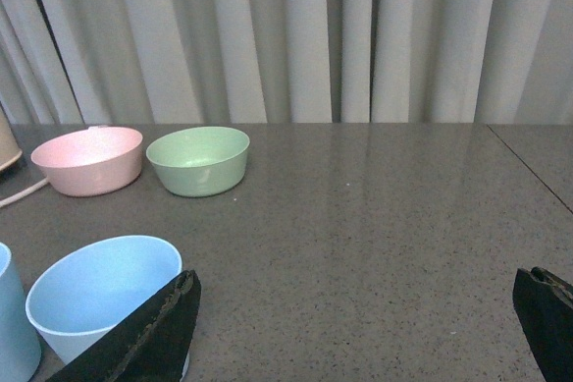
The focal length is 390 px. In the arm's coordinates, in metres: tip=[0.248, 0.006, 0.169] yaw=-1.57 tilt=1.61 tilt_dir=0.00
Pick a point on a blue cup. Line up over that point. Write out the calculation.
Blue cup: at (21, 350)
Going straight down, the gripper lands: below the image
Offset right in the image ≈ -0.191 m
Offset up in the image ≈ 0.085 m
Image right, in the arm's axes = (cos(yaw), sin(yaw)) = (cos(-1.57), sin(-1.57)) = (0.001, -1.000)
Image up, in the arm's axes = (-sin(yaw), cos(yaw)) = (1.000, 0.001)
Move = offset right × image right + offset up × image up = -0.191 × (0.001, -1.000) + 0.085 × (1.000, 0.001) = (0.085, 0.191) m
New position = tip + move = (0.248, 0.006) + (0.085, 0.191) = (0.333, 0.197) m
Length of the move = √(0.085² + 0.191²) = 0.209 m
Lined up already (within 0.02 m)? 0.209 ≥ 0.02, so no
